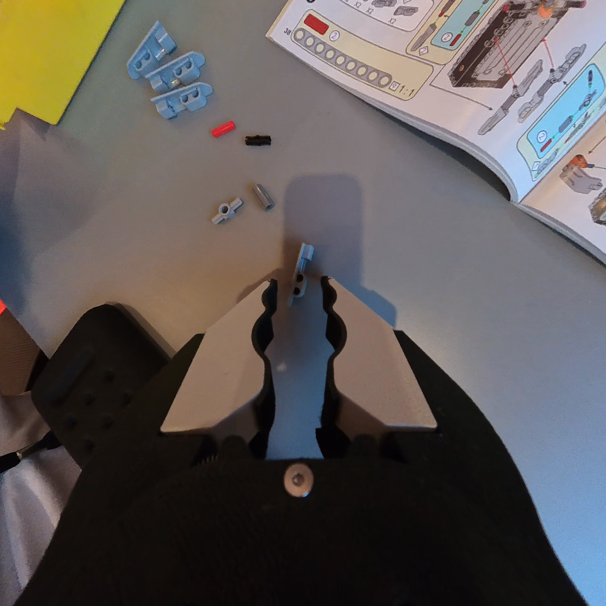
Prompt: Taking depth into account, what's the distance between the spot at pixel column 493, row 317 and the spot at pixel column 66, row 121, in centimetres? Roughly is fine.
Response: about 33 centimetres

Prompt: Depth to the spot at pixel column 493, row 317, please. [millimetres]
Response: about 138 millimetres

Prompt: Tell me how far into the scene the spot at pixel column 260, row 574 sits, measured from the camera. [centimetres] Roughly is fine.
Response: about 4 centimetres

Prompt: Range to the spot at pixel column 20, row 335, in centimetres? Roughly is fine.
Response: about 33 centimetres

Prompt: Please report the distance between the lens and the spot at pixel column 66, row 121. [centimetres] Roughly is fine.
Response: about 20 centimetres

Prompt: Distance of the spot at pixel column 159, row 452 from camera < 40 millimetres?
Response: no

